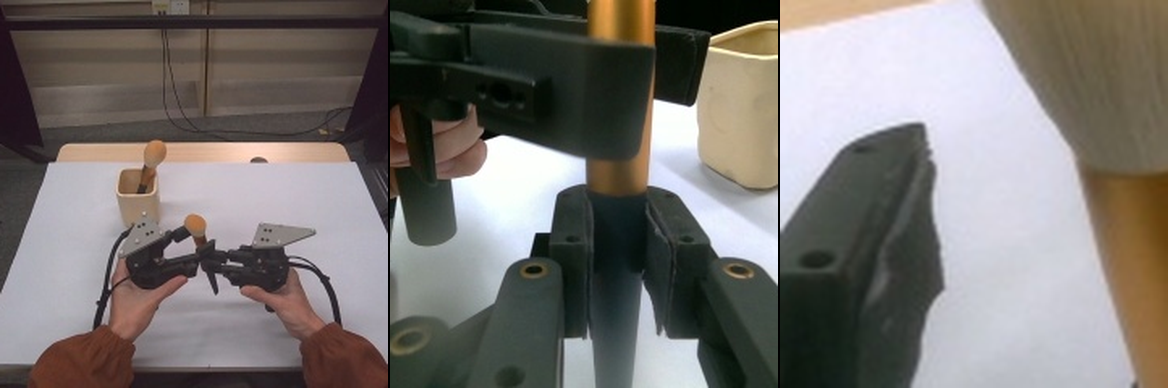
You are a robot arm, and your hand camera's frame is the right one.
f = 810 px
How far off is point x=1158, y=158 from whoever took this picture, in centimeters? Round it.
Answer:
I'd estimate 7 centimeters.
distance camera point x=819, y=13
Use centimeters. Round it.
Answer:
Approximately 55 centimeters.
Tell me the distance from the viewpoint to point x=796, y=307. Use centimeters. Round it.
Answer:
Point x=796, y=307 sits about 7 centimeters away.
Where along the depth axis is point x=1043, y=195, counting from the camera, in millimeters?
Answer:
The depth is 377 millimeters.
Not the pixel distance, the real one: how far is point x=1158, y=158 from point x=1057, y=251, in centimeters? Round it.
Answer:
About 27 centimeters.
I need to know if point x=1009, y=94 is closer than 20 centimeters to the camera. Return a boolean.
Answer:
False
